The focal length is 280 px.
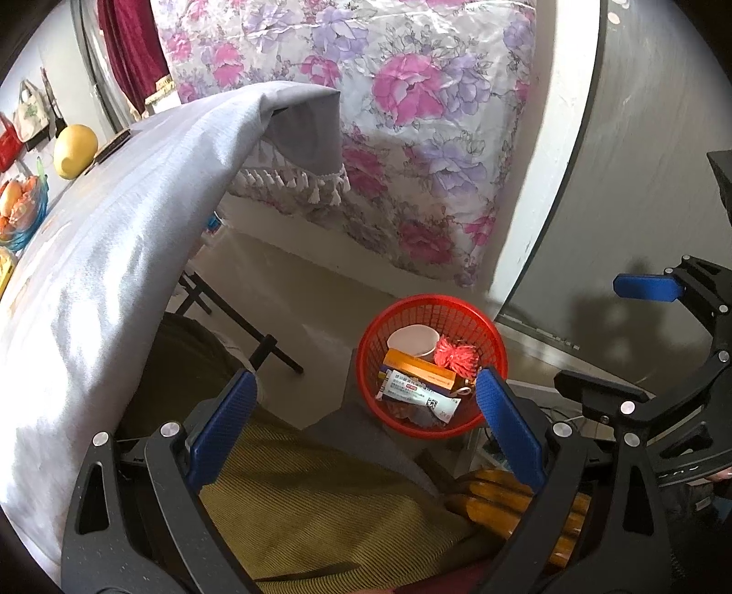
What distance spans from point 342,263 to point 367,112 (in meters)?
0.59

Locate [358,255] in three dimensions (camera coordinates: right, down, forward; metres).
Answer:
(-0.025, -0.110, 0.816)

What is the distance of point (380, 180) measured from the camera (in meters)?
0.44

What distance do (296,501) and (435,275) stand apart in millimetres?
445

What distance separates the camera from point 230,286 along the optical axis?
1105 millimetres

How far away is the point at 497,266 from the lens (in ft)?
1.80

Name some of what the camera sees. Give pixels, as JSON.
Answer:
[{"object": "bench", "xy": [115, 220]}]

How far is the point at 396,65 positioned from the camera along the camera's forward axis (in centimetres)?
25.6

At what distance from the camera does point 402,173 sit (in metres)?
0.40

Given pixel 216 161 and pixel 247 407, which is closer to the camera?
pixel 247 407

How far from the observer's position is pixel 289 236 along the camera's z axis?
3.235 feet

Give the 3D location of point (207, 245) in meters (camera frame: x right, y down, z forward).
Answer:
(-0.796, -0.239, 1.233)

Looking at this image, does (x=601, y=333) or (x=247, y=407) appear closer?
(x=247, y=407)

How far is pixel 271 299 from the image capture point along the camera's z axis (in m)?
1.04

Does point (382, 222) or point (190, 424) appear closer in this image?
point (190, 424)

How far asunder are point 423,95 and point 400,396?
37.7 centimetres

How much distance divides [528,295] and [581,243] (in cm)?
21.0

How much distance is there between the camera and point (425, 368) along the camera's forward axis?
1.213 ft
